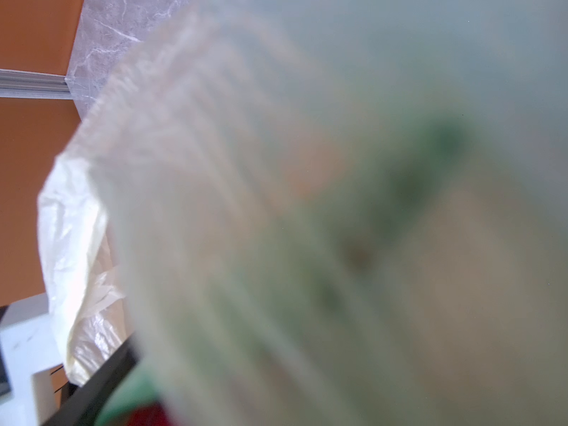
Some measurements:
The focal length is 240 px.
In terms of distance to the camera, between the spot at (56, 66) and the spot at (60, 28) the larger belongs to the spot at (56, 66).
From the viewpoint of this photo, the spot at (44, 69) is 529 millimetres away.
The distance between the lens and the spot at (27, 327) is 100 millimetres.
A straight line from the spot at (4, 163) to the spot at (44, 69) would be 247 millimetres long.
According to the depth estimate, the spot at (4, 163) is 468 millimetres from the camera.
